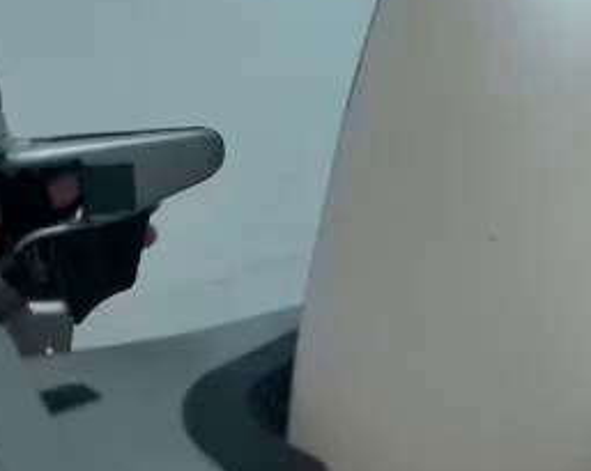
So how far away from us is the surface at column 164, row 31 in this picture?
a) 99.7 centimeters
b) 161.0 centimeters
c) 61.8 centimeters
c
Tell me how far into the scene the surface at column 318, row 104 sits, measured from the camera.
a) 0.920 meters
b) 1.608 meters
a
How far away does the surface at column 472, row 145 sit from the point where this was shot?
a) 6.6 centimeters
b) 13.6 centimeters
a
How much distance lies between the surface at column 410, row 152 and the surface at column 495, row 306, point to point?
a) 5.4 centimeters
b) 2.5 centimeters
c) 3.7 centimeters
c
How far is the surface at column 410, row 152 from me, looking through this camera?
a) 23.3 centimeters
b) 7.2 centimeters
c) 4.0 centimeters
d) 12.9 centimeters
b
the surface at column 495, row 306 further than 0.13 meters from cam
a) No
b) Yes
a
